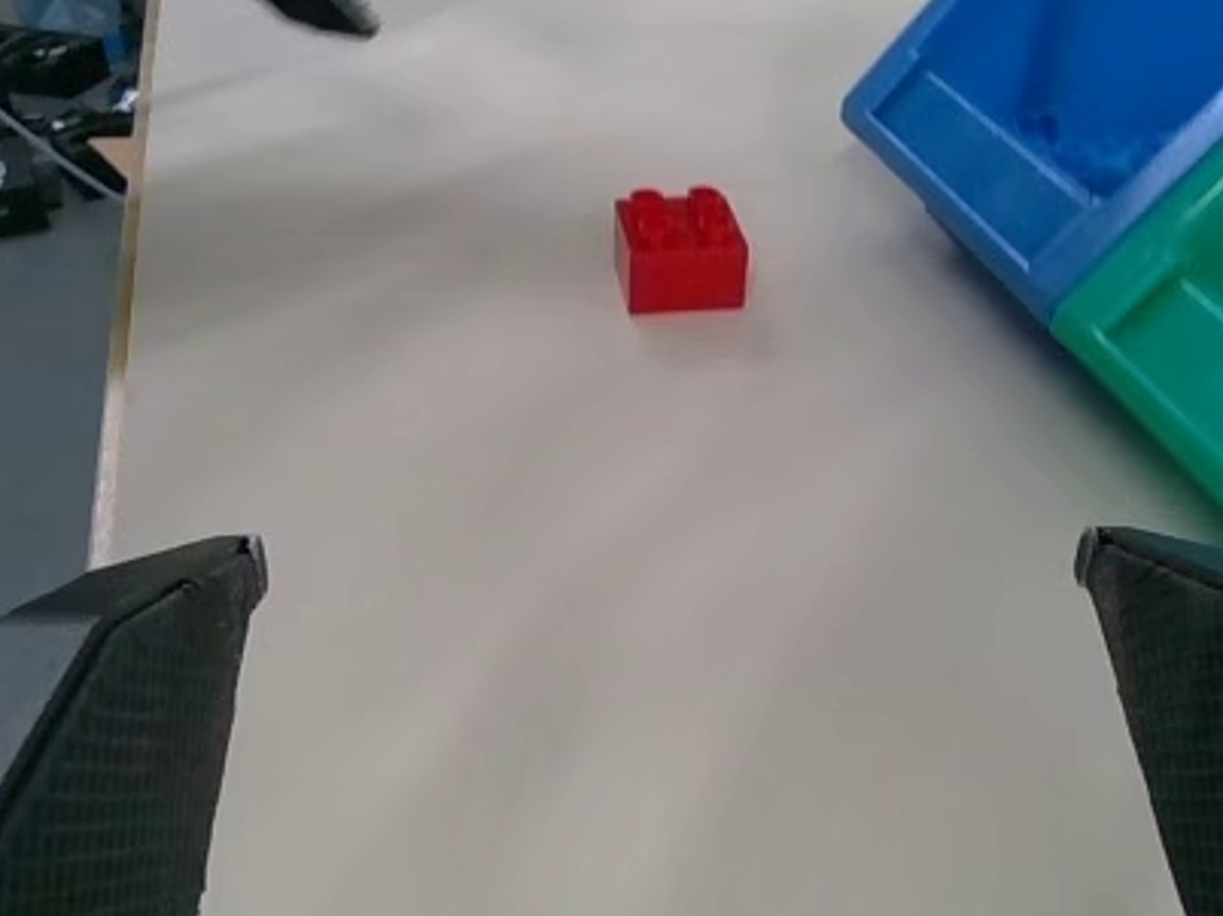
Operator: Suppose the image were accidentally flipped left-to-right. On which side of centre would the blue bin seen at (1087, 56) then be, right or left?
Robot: Left.
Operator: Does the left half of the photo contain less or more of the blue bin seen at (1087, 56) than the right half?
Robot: Less.
